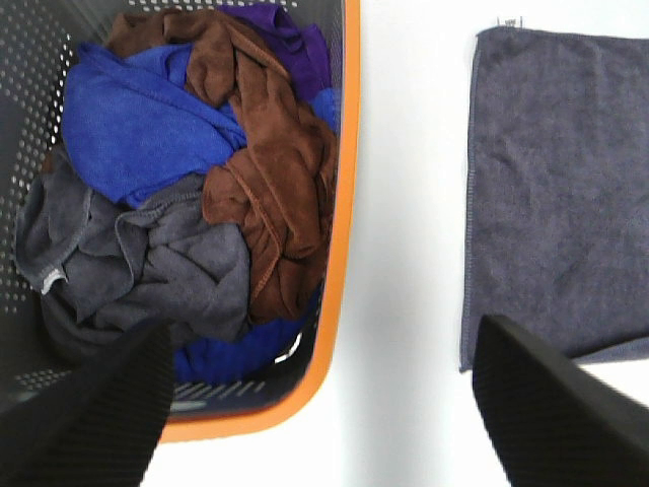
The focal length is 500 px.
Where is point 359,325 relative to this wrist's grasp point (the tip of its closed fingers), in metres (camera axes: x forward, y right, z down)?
(0.328, 0.033, 0.061)

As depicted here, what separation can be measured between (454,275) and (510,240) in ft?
0.20

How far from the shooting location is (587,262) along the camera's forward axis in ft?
1.50

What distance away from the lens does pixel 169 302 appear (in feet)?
1.24

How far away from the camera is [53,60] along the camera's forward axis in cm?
43.1

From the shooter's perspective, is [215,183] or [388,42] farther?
[388,42]

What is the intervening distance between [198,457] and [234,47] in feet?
1.15

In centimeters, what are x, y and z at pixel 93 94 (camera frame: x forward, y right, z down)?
(41.7, -18.9, -10.5)

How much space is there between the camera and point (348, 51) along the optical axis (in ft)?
0.97

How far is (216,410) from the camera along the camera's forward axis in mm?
274

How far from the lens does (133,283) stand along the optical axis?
1.273 ft

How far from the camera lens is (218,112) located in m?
0.44

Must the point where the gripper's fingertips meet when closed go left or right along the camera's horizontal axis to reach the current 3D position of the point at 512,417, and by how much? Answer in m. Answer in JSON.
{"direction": "right", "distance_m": 0.038}

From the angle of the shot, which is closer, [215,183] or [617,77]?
[215,183]

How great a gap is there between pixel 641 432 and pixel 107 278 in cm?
38.8

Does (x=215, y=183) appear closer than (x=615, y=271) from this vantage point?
Yes

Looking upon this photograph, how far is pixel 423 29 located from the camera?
0.52m

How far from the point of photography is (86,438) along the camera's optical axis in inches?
3.12

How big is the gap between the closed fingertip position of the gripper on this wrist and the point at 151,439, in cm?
4.1

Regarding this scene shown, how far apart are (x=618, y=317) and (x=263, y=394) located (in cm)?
32.8

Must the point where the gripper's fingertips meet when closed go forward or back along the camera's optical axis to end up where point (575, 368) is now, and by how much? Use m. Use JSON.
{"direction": "back", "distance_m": 0.027}

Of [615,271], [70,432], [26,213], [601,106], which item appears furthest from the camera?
[601,106]

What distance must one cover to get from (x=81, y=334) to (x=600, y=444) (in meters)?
0.40

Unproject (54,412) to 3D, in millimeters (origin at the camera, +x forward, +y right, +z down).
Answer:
(78, -41, 29)

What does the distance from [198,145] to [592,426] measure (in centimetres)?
39.2

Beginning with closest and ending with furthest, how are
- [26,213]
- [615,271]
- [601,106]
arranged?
[26,213], [615,271], [601,106]

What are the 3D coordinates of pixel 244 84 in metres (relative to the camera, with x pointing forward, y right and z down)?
(0.423, -0.066, -0.115)
